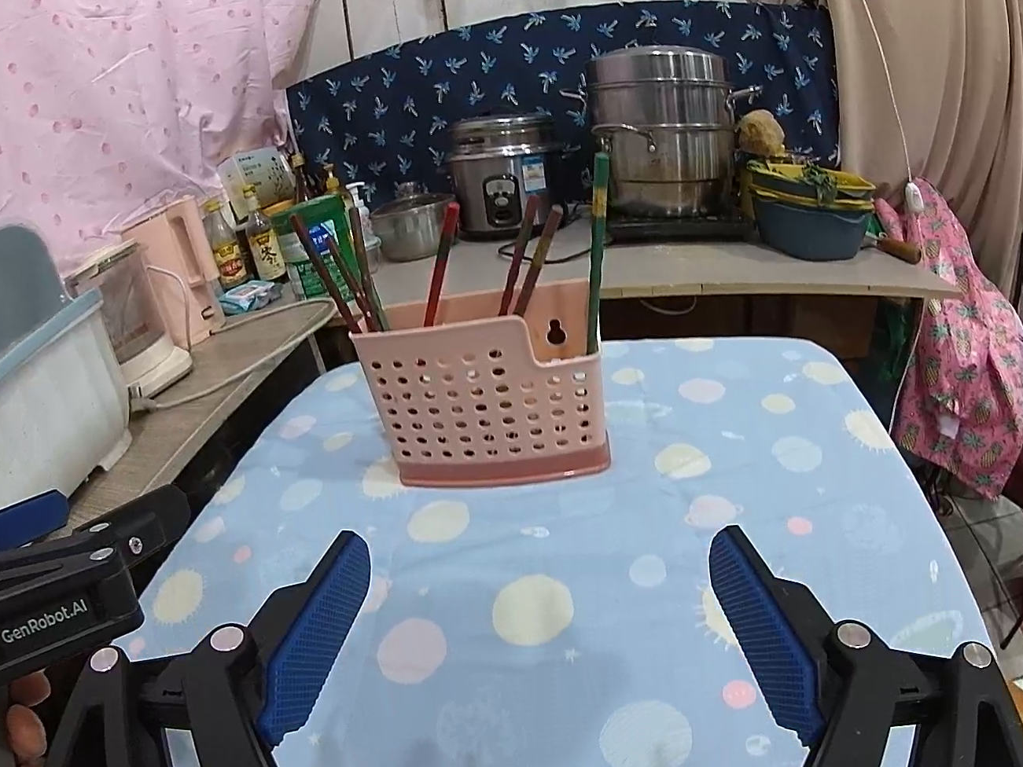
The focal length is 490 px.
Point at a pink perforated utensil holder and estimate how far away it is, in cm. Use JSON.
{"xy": [483, 400], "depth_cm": 36.6}
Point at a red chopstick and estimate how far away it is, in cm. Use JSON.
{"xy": [452, 208], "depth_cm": 28.1}
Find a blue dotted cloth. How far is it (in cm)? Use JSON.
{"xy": [539, 716], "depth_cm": 23.5}
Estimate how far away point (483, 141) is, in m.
0.861
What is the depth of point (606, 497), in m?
0.375
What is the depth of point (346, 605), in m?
0.095
